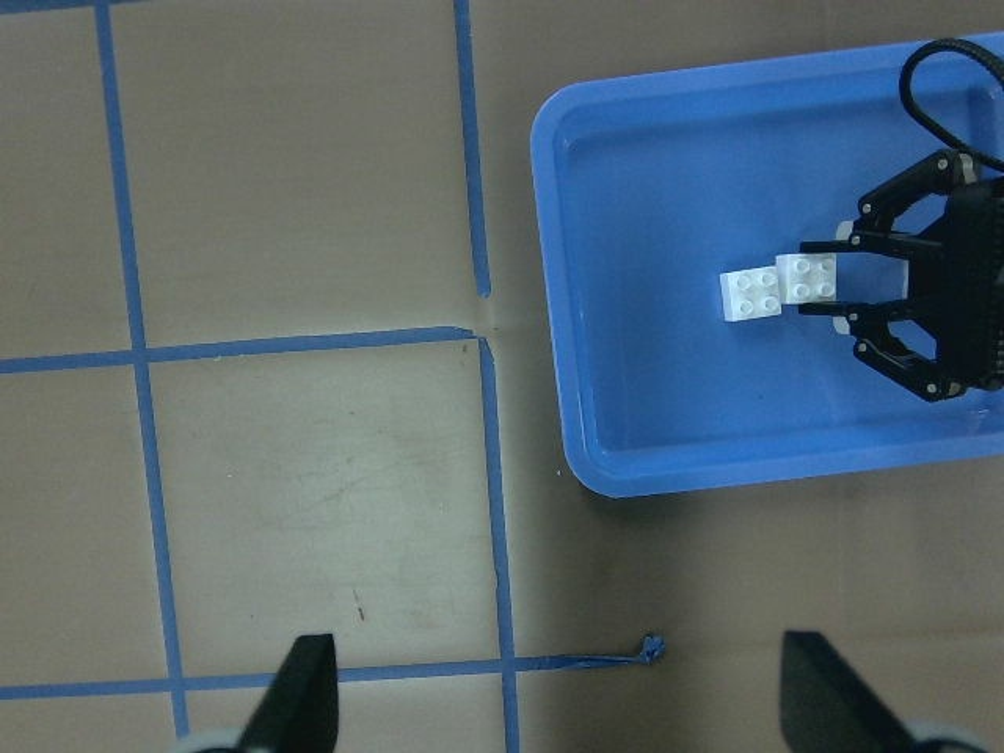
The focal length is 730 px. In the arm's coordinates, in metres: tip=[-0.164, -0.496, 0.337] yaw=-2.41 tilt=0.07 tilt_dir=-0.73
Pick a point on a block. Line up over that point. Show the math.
Block: at (750, 297)
Going straight down, the gripper lands at: (532, 438)
Gap right in the image ~ 0.142 m
Gap up in the image ~ 0.093 m
Image right, in the arm's axes = (cos(yaw), sin(yaw)) = (cos(-2.41), sin(-2.41)) = (-0.744, -0.668)
Image up, in the arm's axes = (-sin(yaw), cos(yaw)) = (0.668, -0.744)
Move = gap right * image right + gap up * image up = 0.142 * (-0.744, -0.668) + 0.093 * (0.668, -0.744) = (-0.044, -0.164) m
Target = tip + move = (-0.164, -0.496) + (-0.044, -0.164) = (-0.208, -0.660) m
Distance to move = sqrt((-0.044)**2 + (-0.164)**2) = 0.170 m
Lined up before moving (within 0.02 m)? 0.170 >= 0.02, so no
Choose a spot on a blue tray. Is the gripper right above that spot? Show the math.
Blue tray: at (678, 179)
Going straight down, the gripper lands at: (532, 438)
Gap right in the image ~ 0.100 m
Gap up in the image ~ 0.173 m
Image right, in the arm's axes = (cos(yaw), sin(yaw)) = (cos(-2.41), sin(-2.41)) = (-0.744, -0.668)
Image up, in the arm's axes = (-sin(yaw), cos(yaw)) = (0.668, -0.744)
Move = gap right * image right + gap up * image up = 0.100 * (-0.744, -0.668) + 0.173 * (0.668, -0.744) = (0.041, -0.196) m
Target = tip + move = (-0.164, -0.496) + (0.041, -0.196) = (-0.123, -0.692) m
Distance to move = sqrt(0.041**2 + (-0.196)**2) = 0.200 m
Lined up (within 0.02 m)? 0.200 >= 0.02, so no
